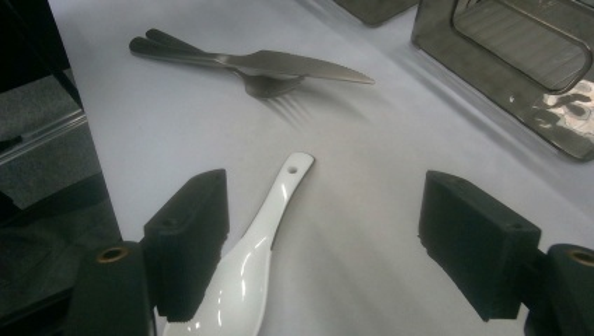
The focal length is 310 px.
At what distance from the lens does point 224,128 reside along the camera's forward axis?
0.224 meters

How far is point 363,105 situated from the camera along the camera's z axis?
222mm

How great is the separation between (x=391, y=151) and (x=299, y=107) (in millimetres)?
75

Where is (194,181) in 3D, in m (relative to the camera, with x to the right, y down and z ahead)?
(-0.031, 0.004, 0.091)

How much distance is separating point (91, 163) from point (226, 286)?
1.089 meters

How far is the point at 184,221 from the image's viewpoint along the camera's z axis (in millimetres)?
69

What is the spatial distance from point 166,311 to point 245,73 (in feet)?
0.671

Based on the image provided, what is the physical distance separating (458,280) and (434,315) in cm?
8.4

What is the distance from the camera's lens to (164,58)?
0.267 m

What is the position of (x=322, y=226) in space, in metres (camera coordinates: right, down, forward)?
(0.015, 0.034, 0.178)

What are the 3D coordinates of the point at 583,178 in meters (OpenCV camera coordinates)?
(0.167, 0.006, 0.177)

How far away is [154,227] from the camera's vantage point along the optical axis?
6.7 cm

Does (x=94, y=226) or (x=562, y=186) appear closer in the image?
(x=562, y=186)

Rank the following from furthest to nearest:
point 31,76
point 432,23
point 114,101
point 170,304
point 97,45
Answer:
point 31,76 > point 97,45 > point 114,101 > point 432,23 > point 170,304

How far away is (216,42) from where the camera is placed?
278 mm

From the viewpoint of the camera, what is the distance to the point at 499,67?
191 mm

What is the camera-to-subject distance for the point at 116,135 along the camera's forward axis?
23.2 centimetres

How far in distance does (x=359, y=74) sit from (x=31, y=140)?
133.8 cm

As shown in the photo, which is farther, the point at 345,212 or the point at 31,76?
the point at 31,76

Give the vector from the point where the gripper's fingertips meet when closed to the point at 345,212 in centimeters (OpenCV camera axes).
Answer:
(2.0, 1.9, 6.9)

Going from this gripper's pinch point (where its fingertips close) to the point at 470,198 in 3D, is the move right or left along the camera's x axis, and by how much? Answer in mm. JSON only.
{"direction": "right", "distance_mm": 36}

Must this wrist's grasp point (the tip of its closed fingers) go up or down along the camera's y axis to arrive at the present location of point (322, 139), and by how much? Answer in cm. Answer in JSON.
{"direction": "up", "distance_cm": 2.7}

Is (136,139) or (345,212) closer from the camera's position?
(345,212)

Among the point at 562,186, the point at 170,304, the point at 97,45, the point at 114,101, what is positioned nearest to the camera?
the point at 170,304

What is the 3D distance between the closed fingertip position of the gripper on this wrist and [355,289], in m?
0.076

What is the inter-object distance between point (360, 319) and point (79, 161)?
1.172 metres

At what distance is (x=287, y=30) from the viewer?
277 mm
